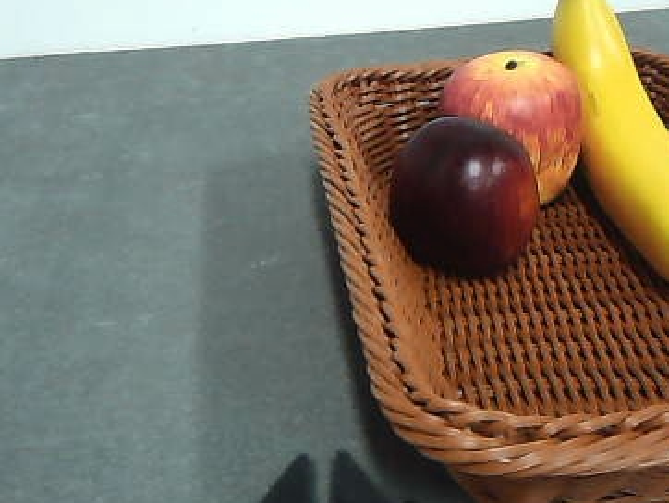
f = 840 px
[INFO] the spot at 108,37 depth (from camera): 67.2 centimetres
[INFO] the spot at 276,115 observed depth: 55.7 centimetres
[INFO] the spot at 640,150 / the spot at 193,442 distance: 22.9 centimetres
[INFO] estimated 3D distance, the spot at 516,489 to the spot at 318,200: 24.1 centimetres
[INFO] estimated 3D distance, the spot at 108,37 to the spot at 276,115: 19.9 centimetres
